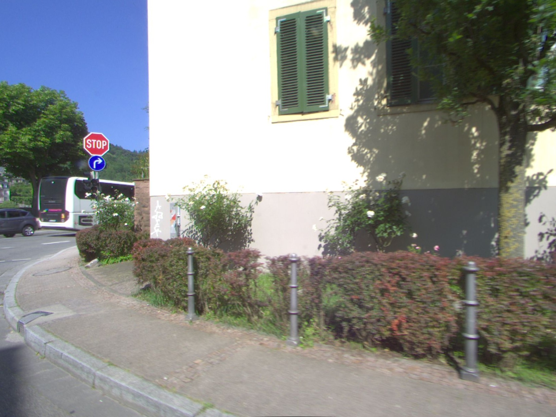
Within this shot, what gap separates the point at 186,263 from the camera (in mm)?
4679

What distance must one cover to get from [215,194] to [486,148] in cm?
503

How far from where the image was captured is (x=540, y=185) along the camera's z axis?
5.19 metres

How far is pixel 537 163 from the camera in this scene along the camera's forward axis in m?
5.20

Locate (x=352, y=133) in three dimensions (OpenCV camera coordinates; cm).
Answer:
(137, -133, 626)

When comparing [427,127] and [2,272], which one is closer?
[427,127]

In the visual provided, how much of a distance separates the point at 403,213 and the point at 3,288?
872 cm

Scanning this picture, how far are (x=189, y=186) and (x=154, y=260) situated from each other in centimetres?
230

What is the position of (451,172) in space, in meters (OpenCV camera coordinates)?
(2.93, -0.59, 5.66)

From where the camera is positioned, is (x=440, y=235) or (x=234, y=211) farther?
(x=234, y=211)

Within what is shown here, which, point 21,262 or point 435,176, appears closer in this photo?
point 435,176

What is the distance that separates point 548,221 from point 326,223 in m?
3.53

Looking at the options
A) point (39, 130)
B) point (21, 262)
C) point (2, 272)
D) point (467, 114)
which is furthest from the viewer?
point (39, 130)

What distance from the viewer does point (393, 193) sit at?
5639 millimetres

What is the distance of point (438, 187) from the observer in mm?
5722

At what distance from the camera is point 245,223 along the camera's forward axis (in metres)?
6.91

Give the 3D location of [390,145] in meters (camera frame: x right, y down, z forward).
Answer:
(2.00, -1.07, 6.01)

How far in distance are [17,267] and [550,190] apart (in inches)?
526

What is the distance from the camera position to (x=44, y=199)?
20576 millimetres

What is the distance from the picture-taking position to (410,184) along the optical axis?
5.88 m

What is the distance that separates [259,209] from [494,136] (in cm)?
432

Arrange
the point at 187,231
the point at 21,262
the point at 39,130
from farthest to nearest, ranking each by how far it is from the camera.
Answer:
the point at 39,130, the point at 21,262, the point at 187,231

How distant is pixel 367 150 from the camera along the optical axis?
20.2ft
